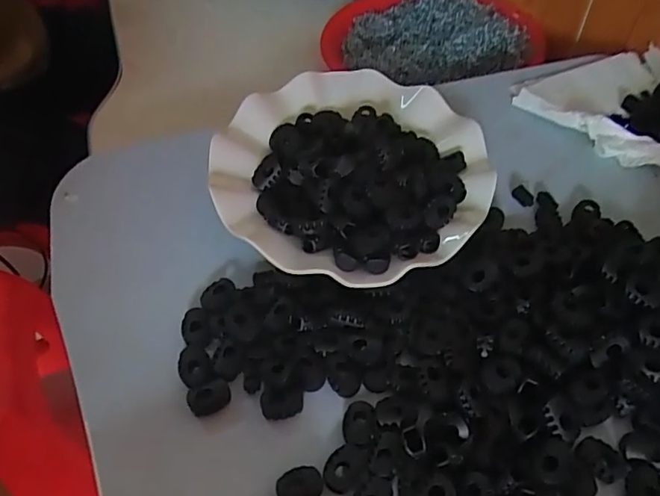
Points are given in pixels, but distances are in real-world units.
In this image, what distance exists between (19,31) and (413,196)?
0.71m

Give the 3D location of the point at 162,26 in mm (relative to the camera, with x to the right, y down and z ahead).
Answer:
(-227, -300, 737)

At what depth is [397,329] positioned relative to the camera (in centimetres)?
30.4

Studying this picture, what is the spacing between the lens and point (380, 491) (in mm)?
252

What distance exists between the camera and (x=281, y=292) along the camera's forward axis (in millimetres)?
315

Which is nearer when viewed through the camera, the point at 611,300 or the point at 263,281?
the point at 611,300

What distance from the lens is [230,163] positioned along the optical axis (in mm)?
364

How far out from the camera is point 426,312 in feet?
1.00

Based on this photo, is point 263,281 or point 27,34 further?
point 27,34

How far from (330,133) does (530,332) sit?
7.03 inches

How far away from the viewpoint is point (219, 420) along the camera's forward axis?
27.8 cm

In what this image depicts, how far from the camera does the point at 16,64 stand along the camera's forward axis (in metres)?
0.78

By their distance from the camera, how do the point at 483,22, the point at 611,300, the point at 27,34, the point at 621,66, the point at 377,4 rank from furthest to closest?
the point at 27,34 > the point at 377,4 > the point at 483,22 > the point at 621,66 > the point at 611,300

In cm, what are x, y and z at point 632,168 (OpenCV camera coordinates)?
(21.1, -5.6, 37.9)

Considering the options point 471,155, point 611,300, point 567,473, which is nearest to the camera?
point 567,473

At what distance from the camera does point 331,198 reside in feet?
1.04

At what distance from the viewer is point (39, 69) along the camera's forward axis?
2.548ft

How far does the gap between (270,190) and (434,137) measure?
0.12 m

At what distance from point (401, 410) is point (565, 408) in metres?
0.08

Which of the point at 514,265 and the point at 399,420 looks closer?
the point at 399,420

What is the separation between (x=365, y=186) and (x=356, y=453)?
14.4cm

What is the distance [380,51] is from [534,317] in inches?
13.96

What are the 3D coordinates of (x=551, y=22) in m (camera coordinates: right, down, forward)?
(0.217, -0.221, 0.533)
